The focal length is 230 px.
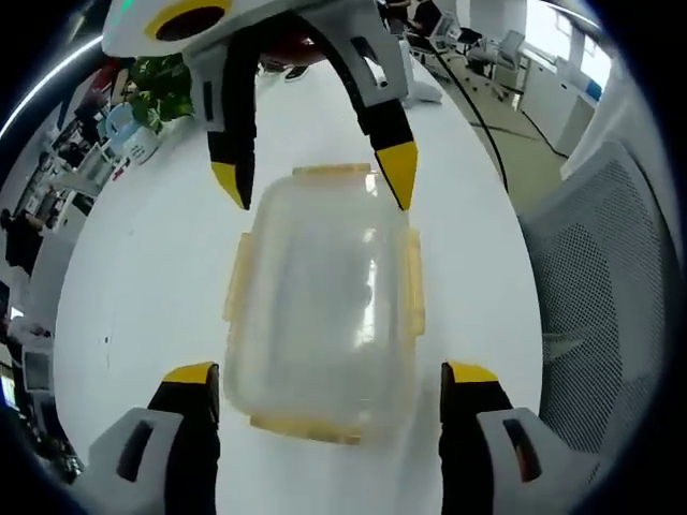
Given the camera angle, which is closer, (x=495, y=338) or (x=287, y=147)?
(x=495, y=338)

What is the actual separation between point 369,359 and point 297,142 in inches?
12.03

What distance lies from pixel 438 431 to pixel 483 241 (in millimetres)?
186

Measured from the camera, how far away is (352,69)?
0.240 feet

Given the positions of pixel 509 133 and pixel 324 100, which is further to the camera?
pixel 509 133

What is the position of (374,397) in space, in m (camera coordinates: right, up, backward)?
(0.027, -0.108, -0.154)

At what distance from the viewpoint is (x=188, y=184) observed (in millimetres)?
318

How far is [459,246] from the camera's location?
0.665 ft

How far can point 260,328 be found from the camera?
0.603ft

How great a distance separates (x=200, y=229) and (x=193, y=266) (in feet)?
0.183

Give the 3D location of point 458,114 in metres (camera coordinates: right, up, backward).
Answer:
(0.214, 0.261, -0.305)

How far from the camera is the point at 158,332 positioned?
0.207 meters

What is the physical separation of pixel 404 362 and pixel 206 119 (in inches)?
8.75

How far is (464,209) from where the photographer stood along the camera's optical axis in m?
0.220

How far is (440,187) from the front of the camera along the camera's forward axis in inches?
9.30

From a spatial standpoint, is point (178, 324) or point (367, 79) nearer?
point (367, 79)

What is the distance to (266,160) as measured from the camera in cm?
29.9
